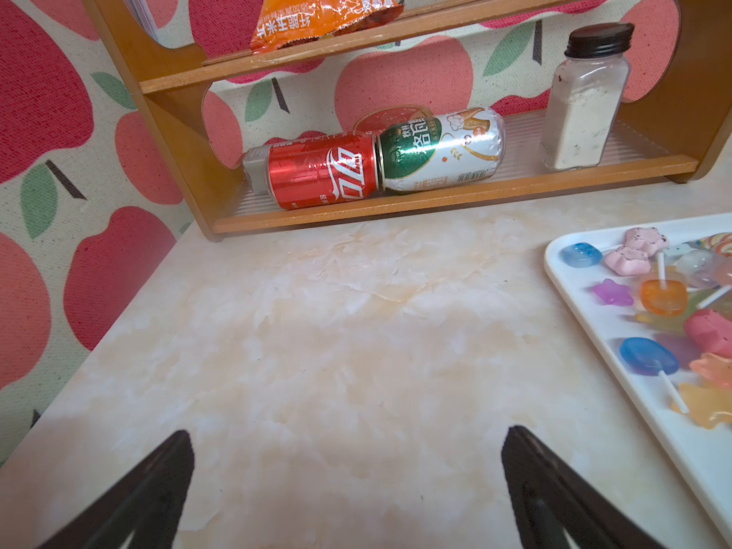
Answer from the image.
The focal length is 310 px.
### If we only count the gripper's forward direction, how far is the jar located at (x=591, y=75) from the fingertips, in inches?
8.9

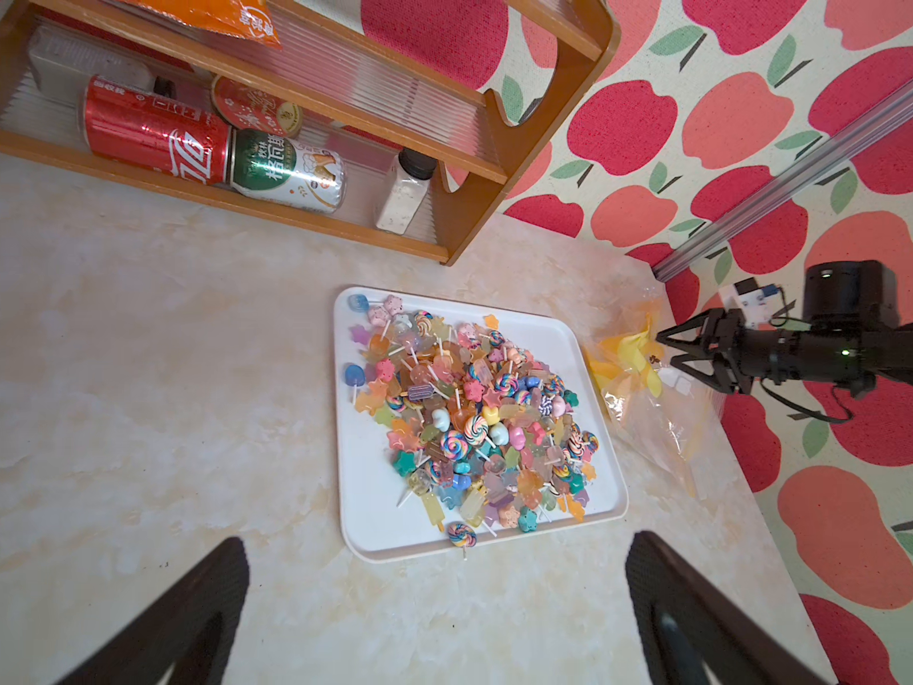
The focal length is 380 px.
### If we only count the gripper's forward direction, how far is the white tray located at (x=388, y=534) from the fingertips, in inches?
6.9

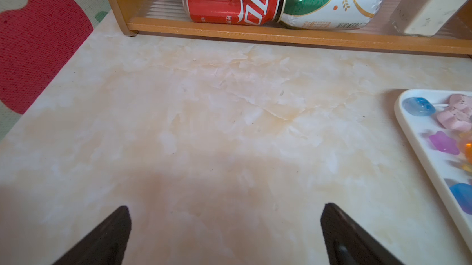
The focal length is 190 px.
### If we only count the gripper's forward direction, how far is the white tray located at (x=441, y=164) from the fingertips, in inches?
2.6

